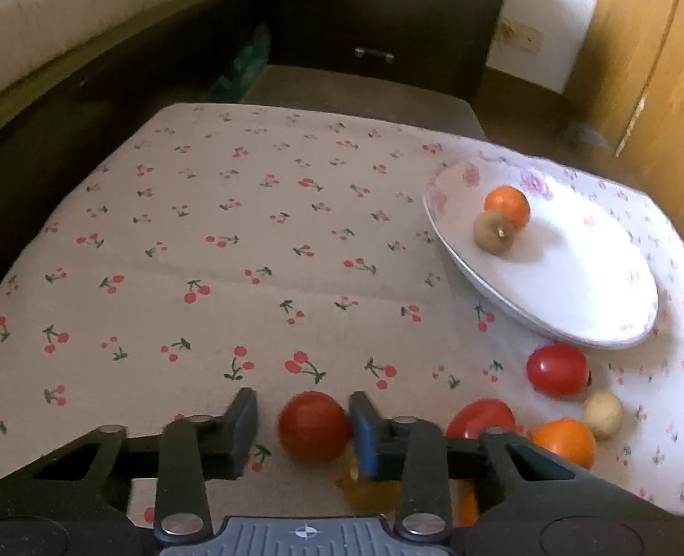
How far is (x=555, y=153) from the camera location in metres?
1.11

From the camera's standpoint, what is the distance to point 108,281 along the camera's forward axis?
0.19 meters

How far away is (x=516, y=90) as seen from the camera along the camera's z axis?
1.25 metres

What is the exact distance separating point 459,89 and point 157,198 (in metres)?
0.92

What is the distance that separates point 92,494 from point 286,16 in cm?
101.5

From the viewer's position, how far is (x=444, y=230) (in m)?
0.25

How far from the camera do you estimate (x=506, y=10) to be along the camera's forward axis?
107.8 cm

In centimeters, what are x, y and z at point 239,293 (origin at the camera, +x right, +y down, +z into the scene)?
(-5.3, 0.8, 20.8)

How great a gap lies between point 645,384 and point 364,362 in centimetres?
19.9

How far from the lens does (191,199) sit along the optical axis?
25.7cm

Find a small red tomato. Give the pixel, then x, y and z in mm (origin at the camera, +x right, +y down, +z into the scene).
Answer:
(315,426), at (-9, 55, 144)

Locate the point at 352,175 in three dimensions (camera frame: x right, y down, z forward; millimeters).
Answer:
(9, -80, 314)

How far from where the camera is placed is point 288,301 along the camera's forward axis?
0.692 ft

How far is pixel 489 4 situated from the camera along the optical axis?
2.525 ft

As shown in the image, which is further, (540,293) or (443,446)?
(540,293)

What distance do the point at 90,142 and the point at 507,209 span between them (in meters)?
0.33

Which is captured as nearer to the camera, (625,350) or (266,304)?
(266,304)

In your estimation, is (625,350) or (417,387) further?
(625,350)
